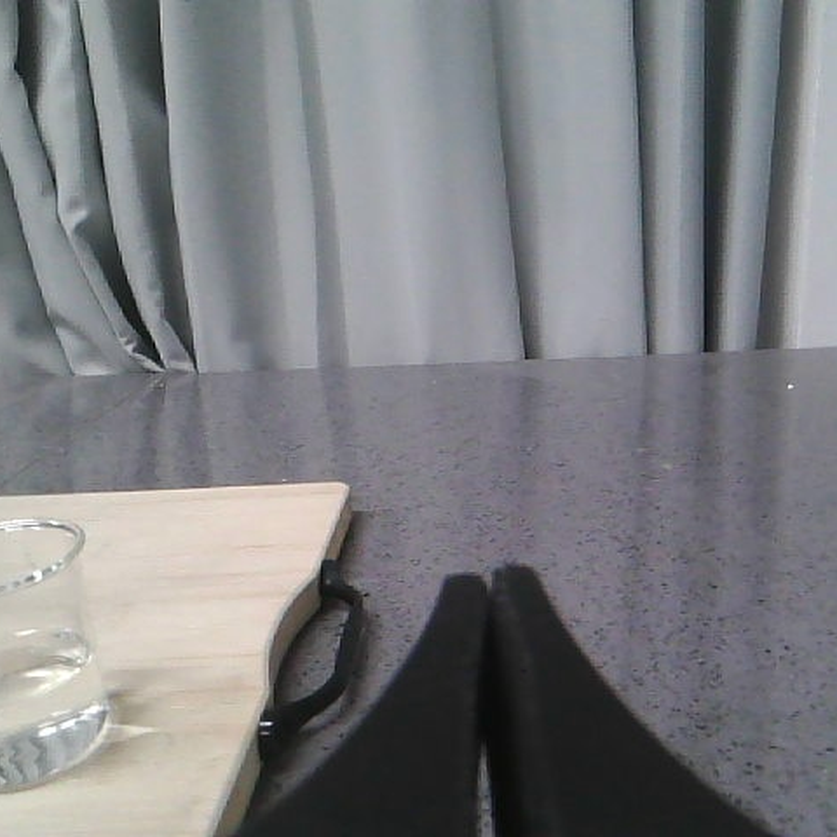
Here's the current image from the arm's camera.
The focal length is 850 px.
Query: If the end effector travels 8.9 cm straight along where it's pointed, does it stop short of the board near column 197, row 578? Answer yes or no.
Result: yes
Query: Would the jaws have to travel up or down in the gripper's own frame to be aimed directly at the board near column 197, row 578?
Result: down
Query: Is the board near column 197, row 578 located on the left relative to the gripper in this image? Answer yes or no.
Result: yes
